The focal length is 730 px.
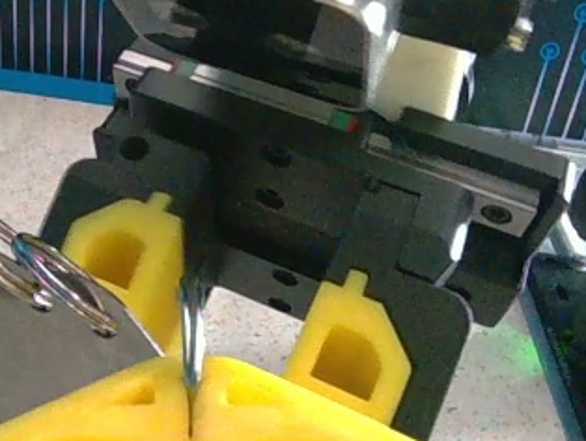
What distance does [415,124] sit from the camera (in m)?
0.150

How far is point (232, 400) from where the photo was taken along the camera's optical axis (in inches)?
3.23

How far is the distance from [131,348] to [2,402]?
0.080ft

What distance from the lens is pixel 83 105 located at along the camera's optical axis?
664 millimetres

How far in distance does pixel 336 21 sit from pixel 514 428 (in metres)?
0.365

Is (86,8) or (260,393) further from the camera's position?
(86,8)

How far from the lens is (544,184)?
147mm

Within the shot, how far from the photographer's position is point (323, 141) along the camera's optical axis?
144 mm

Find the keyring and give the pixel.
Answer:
(189, 329)

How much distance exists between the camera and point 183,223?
13.9 cm

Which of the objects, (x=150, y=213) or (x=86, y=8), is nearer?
(x=150, y=213)

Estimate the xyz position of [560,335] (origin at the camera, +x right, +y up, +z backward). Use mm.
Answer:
(160, -68, -481)

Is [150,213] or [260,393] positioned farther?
[150,213]

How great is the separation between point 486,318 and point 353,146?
0.170 feet

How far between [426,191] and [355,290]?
24 mm

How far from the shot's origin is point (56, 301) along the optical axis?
119 millimetres

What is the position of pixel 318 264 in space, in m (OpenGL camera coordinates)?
(0.005, -0.010, -0.172)

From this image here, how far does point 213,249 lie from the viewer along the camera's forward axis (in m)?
0.173
